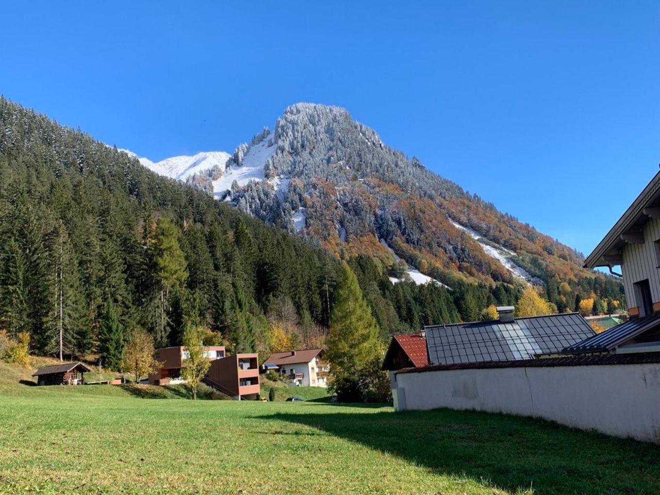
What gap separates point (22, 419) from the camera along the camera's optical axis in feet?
47.0

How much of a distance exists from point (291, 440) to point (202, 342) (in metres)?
57.6

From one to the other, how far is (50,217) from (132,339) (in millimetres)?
23788

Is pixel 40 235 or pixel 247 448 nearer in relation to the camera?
pixel 247 448

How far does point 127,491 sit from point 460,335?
24042 mm

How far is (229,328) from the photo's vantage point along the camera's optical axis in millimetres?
75750

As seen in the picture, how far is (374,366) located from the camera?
1800 inches

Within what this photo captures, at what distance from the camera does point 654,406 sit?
29.2 feet

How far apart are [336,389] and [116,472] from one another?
4144 cm

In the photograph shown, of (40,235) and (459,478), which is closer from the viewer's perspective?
(459,478)

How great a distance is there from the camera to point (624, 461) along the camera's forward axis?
8.05 meters

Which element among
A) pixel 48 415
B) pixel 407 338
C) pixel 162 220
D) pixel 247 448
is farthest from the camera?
pixel 162 220

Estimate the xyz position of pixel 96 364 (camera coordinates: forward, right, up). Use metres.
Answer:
(60.53, -29.12, -14.58)

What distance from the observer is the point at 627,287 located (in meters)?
14.4

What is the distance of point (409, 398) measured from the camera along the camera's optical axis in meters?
23.1

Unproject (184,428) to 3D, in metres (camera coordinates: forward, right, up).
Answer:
(13.46, -4.03, -5.03)

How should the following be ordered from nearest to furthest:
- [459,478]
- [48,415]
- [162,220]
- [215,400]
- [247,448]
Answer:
[459,478] → [247,448] → [48,415] → [215,400] → [162,220]

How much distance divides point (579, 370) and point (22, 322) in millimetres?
60731

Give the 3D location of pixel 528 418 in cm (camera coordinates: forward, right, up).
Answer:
(1341, 548, -473)

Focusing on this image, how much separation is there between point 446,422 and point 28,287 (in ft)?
198

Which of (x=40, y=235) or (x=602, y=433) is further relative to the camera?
(x=40, y=235)

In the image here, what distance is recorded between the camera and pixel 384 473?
7559 millimetres

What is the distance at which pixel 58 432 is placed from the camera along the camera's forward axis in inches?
460
